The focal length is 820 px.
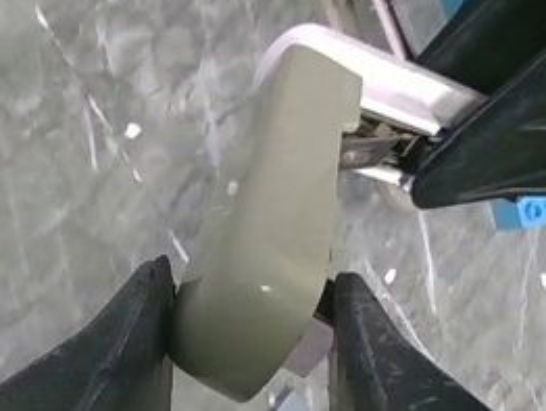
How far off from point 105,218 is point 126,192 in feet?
0.045

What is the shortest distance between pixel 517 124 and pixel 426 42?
0.210m

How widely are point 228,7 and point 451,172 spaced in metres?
0.174

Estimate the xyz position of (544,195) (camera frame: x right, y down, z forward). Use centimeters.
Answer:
(8.0, -0.3, 23.9)

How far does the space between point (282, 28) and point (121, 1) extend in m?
0.077

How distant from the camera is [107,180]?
1.082ft

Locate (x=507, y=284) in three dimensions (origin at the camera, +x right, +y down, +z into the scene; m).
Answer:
(0.124, 0.042, 0.430)

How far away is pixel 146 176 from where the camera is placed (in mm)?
338

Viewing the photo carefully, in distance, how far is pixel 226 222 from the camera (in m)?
0.146

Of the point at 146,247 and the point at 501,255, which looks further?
the point at 501,255

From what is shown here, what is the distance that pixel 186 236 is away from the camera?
1.129ft

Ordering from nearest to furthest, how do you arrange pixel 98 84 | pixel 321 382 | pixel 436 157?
pixel 321 382 < pixel 436 157 < pixel 98 84

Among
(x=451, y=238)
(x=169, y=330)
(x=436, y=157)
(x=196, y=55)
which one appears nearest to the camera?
(x=169, y=330)

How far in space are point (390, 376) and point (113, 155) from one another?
0.819 feet

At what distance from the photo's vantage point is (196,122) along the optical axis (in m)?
0.352

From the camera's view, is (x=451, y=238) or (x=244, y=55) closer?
(x=244, y=55)

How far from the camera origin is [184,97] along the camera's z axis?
0.350m

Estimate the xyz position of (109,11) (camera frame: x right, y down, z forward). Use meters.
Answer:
(-0.067, -0.080, 0.337)

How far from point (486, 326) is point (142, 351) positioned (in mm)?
342

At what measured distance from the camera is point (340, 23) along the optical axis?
1.263 ft

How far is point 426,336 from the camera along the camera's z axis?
0.400 m

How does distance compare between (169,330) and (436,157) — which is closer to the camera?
(169,330)

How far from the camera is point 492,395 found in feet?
1.371
